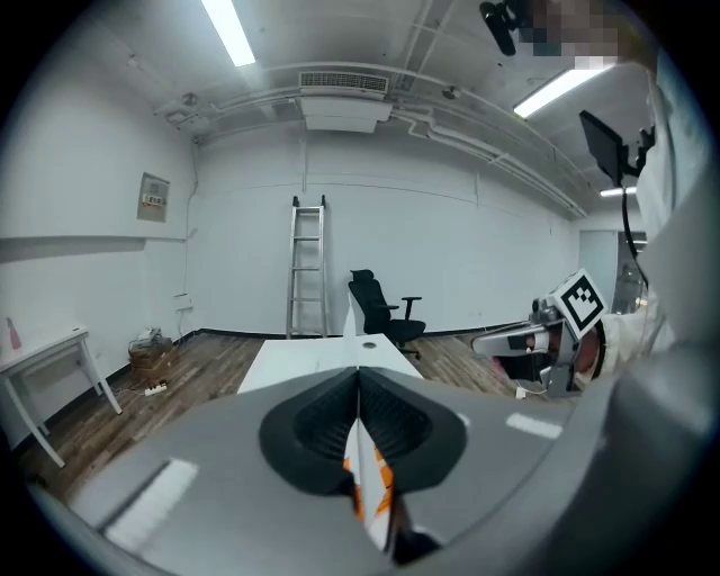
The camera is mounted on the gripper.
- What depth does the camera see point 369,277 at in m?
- Roughly 1.98 metres
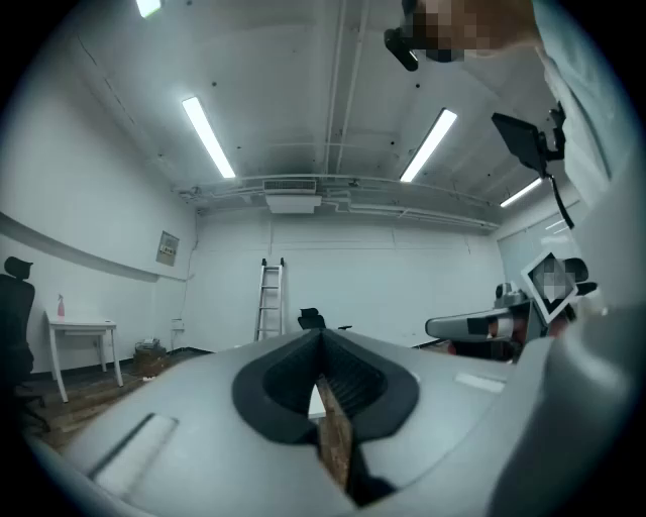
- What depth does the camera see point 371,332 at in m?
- Roughly 2.39 metres
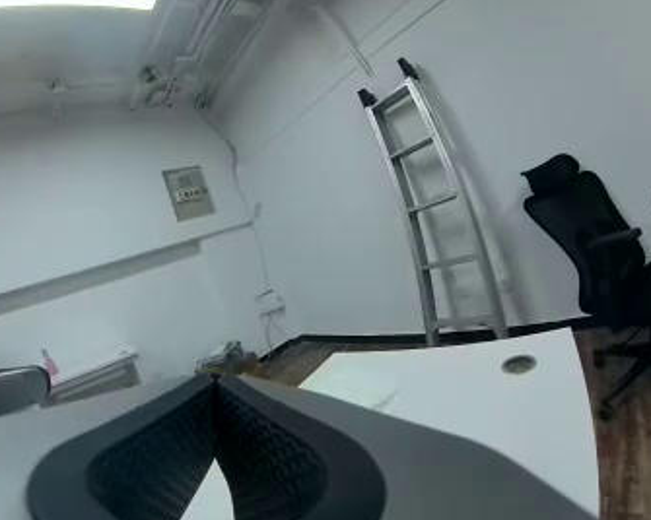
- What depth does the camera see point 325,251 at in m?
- Roughly 2.52 metres
